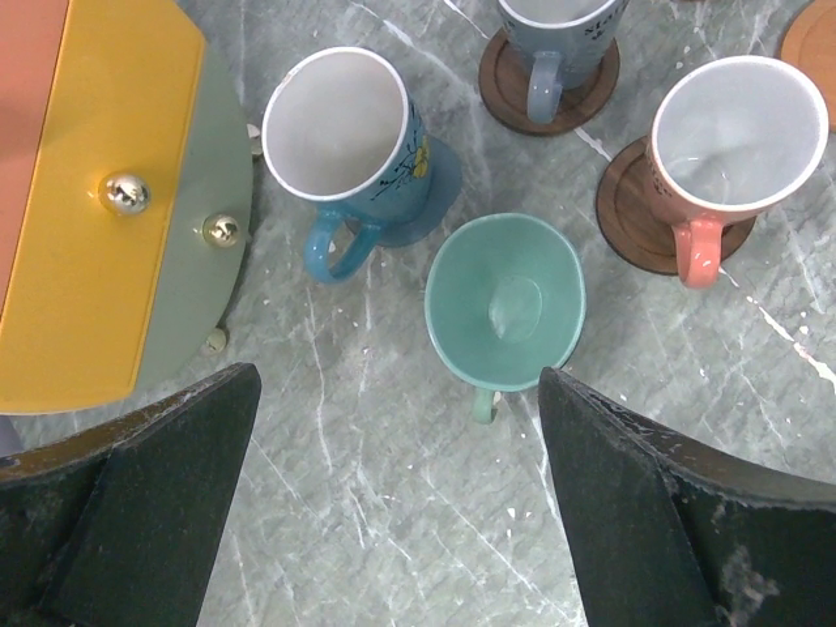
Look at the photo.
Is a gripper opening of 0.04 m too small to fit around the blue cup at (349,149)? yes
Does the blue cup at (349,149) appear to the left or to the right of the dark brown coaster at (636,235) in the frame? left
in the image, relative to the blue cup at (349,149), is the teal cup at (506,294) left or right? right
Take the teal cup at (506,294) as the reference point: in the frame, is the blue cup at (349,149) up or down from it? up
